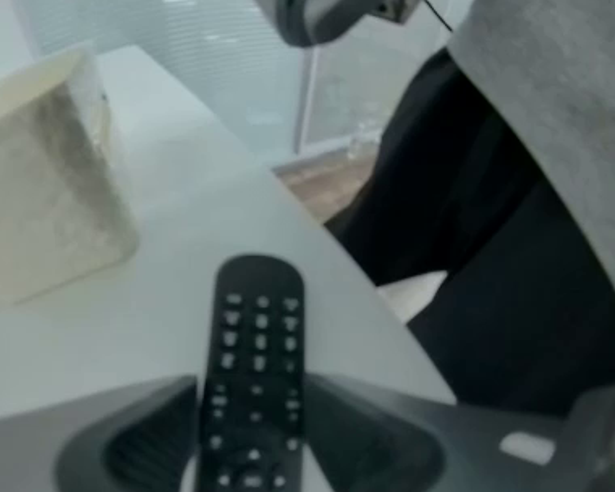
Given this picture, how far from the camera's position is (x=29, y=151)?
0.05 m

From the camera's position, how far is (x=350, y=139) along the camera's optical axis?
1.68 m

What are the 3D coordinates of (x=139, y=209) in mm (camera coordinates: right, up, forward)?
(-123, 29, 153)

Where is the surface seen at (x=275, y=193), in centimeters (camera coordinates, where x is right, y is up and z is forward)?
(-2.3, 4.0, 18.4)

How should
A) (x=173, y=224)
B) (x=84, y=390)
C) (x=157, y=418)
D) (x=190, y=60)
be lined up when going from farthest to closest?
1. (x=190, y=60)
2. (x=173, y=224)
3. (x=84, y=390)
4. (x=157, y=418)

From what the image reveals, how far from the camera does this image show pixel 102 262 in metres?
0.11

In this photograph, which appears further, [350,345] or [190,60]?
[190,60]

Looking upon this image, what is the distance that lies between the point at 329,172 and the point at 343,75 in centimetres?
57.7

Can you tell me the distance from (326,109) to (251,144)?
0.52m

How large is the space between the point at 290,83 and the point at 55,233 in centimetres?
128.4

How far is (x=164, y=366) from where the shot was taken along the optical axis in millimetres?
101

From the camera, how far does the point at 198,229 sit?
15.2cm

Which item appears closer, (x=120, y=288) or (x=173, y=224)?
(x=120, y=288)

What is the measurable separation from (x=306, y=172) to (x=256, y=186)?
1.37 m

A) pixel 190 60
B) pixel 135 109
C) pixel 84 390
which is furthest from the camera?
pixel 190 60

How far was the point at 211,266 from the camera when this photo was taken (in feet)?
0.45

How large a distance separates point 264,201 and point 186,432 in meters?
0.15

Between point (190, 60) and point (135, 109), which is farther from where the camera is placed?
point (190, 60)

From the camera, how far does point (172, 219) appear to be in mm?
154

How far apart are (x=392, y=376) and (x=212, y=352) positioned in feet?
0.30

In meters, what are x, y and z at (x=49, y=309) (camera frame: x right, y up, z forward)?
(-0.156, -0.040, 0.095)

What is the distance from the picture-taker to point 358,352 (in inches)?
4.92

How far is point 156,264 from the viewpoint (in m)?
0.13
